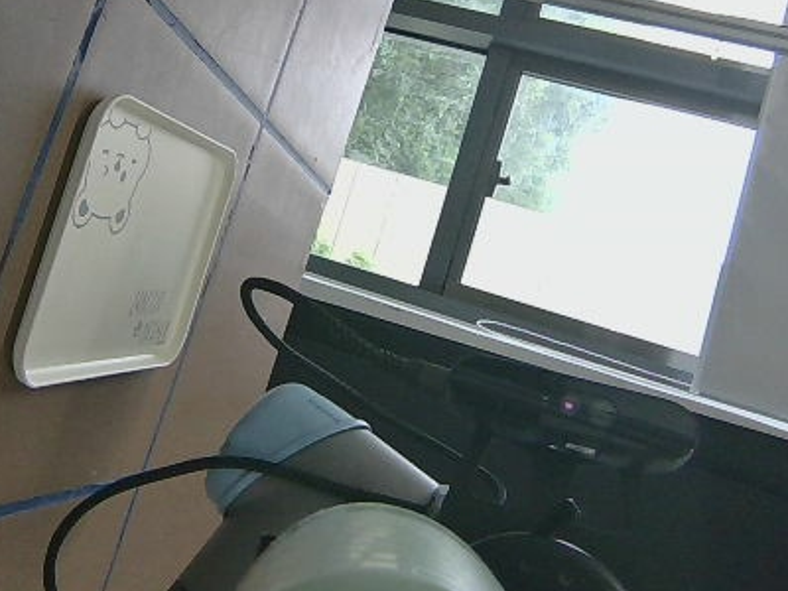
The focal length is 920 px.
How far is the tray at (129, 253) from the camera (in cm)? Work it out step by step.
Real size: about 22.3 cm
Edges: (87, 378), (171, 119)
Apparent size = sqrt((171 - 87)^2 + (378 - 119)^2) = 272 px
Depth = focal length * real size / apparent size = 920 * 22.3 / 272 = 75.4 cm
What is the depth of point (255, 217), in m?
1.077
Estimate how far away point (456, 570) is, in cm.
23.2
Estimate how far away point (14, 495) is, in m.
0.691
